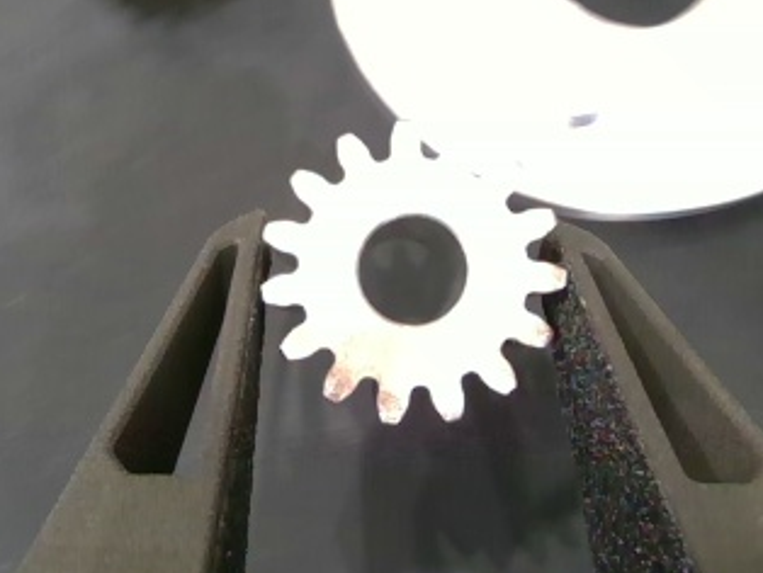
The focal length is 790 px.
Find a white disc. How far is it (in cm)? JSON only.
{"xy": [637, 122], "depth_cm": 18.1}
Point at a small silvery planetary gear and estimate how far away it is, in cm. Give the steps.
Pixel: (411, 355)
Edge pixels: (334, 399), (471, 176)
Apparent size = √((471 − 334)² + (399 − 176)²) = 262 px
Actual size ≈ 3.5 cm
Distance = focal length × actual size / apparent size = 790 × 3.5 / 262 = 10.6 cm
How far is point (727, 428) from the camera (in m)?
0.082
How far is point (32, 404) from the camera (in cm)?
17.9
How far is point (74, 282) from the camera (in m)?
0.184
